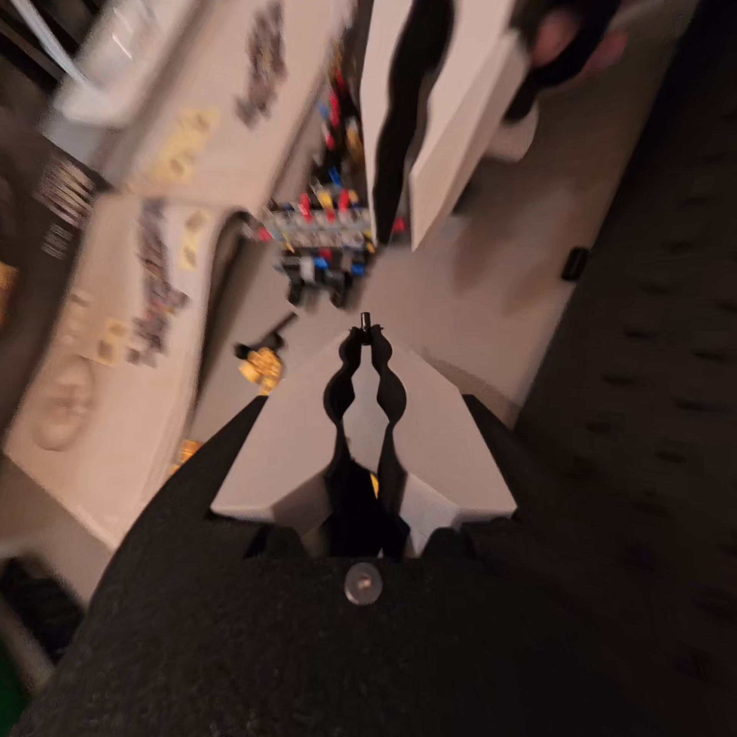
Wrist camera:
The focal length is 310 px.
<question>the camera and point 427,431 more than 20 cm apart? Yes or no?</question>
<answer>no</answer>
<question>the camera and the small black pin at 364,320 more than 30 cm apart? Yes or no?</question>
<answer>no</answer>
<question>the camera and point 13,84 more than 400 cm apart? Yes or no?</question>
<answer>no</answer>
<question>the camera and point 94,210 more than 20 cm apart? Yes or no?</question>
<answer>yes</answer>
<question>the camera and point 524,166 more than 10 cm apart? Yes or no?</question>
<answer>yes</answer>
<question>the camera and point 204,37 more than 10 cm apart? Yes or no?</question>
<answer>yes</answer>
